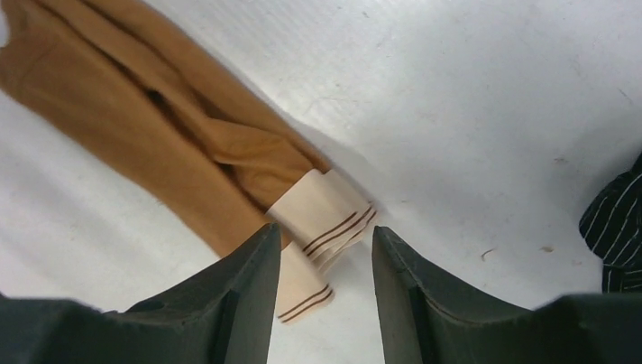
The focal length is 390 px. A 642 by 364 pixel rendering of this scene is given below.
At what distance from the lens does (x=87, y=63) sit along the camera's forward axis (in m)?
0.197

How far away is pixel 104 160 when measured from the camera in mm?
223

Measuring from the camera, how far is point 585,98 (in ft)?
0.529

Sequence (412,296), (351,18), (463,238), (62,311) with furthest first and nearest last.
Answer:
(463,238) → (351,18) → (412,296) → (62,311)

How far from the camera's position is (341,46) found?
0.181m

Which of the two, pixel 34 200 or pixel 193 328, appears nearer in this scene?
pixel 193 328

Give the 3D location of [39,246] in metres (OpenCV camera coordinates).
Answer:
(-0.210, 0.048, 0.295)

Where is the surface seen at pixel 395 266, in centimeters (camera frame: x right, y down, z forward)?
(1.9, 2.1, 9.7)

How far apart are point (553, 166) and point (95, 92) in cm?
22.8

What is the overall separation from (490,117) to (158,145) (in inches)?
6.48

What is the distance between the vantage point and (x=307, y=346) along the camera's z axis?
0.259 metres

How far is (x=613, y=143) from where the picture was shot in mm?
164

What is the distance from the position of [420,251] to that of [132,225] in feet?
0.606

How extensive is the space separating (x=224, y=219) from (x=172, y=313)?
0.145 meters

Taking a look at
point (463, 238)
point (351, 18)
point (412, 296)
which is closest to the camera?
point (412, 296)

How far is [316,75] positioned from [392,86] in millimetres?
37

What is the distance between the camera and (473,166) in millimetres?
185

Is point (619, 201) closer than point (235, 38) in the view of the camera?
Yes

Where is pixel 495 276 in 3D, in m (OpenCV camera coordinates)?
(0.092, 0.050, 0.203)

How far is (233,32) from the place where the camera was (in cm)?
19.2

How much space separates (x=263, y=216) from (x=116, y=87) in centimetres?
9.8

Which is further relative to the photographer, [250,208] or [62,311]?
[250,208]

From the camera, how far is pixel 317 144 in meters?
0.203
